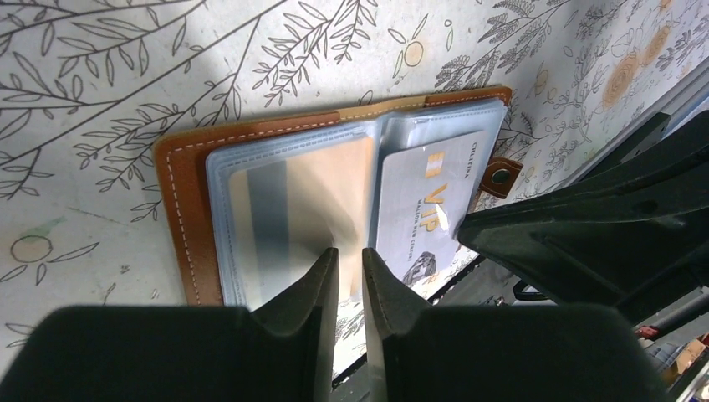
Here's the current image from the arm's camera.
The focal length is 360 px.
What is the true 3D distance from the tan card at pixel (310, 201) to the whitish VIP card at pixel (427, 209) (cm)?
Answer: 6 cm
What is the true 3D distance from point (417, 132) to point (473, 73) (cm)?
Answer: 5 cm
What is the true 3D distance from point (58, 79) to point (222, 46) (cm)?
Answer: 4 cm
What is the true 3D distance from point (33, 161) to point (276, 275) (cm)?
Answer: 8 cm
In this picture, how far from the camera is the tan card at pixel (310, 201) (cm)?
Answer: 13 cm
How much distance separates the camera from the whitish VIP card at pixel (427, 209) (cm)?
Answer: 17 cm
